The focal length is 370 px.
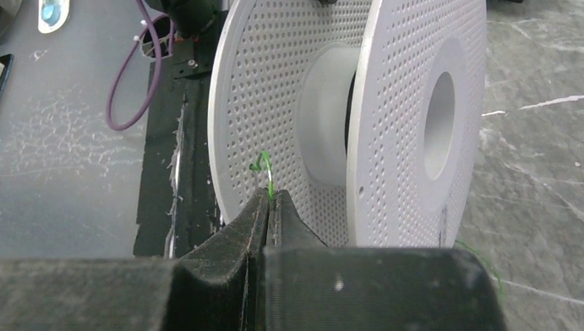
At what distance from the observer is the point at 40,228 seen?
495 millimetres

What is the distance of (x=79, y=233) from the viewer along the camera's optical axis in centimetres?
47.3

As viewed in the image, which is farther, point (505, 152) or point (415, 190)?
point (505, 152)

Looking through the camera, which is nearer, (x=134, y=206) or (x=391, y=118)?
(x=391, y=118)

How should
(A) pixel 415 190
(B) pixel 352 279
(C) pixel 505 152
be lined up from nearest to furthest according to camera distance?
(B) pixel 352 279
(A) pixel 415 190
(C) pixel 505 152

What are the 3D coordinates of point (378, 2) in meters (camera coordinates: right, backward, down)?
(0.026, -0.108, -0.049)

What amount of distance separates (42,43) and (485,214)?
30.17 inches

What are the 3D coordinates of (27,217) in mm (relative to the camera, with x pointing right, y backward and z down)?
(-373, -510, 72)

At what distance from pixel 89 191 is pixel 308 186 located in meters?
0.411

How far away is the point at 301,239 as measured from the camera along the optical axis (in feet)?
0.304

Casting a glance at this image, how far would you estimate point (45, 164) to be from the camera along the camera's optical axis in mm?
539

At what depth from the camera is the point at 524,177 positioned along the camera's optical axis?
35.7cm

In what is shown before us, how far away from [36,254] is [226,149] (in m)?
0.467

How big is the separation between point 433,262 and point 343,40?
0.631 ft

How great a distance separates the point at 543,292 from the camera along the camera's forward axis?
1.046 ft

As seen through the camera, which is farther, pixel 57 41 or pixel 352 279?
pixel 57 41

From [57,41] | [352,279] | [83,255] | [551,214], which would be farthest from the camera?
[57,41]

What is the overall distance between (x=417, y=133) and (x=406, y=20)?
4.7cm

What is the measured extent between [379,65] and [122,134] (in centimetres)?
48.5

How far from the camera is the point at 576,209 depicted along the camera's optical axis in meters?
0.335

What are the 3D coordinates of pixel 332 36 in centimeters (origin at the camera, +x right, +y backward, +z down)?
(2.2, -20.0, -7.1)

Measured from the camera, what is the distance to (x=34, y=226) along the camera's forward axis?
0.500m

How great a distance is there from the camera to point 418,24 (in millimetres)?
134
